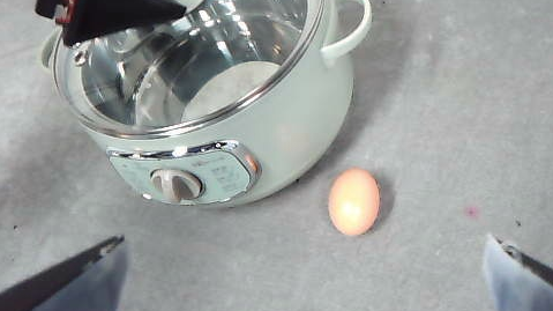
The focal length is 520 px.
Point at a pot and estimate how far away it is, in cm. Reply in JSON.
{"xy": [182, 142], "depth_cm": 38.2}
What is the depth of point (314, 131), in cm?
43.8
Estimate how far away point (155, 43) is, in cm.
51.9
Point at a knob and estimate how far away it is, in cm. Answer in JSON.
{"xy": [179, 186], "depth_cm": 41.2}
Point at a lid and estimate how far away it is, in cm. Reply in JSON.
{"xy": [166, 79], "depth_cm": 54.0}
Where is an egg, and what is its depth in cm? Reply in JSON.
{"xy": [353, 202], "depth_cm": 41.9}
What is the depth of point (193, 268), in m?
0.463
